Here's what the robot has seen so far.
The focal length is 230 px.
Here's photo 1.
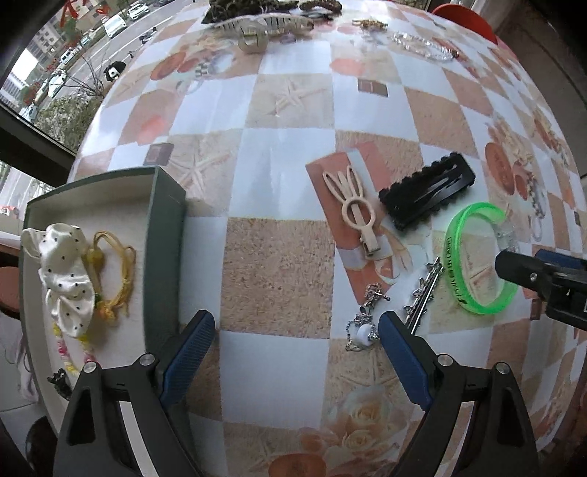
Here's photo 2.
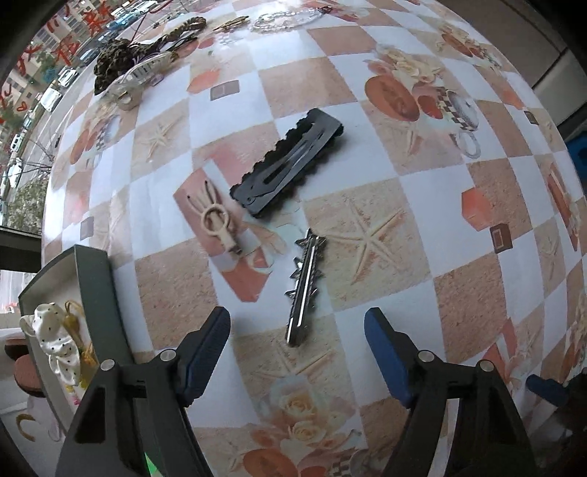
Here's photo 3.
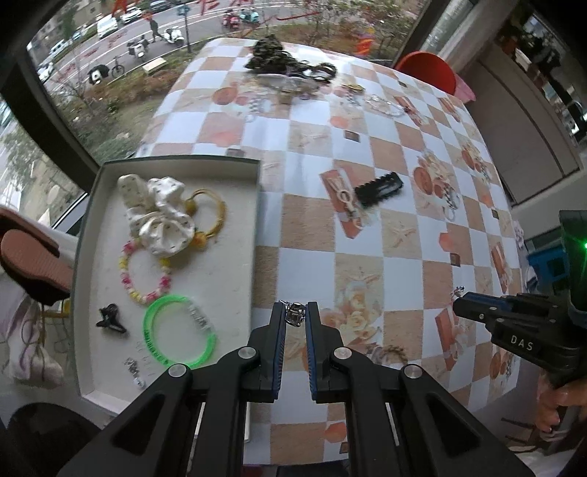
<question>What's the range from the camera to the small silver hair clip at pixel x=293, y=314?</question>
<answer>I'd estimate 13.0 cm.</answer>
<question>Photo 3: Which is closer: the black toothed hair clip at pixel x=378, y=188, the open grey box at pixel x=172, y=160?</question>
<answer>The open grey box is closer to the camera.</answer>
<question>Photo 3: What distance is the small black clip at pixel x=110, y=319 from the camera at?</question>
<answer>It's 17.3 cm away.</answer>
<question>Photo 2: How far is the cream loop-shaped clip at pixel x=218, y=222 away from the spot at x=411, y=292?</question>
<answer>Straight line: 12.3 cm.</answer>
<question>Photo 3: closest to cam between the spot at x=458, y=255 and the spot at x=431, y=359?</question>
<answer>The spot at x=431, y=359 is closer.</answer>
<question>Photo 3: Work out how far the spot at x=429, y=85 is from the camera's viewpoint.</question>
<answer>Estimated at 43.6 cm.</answer>
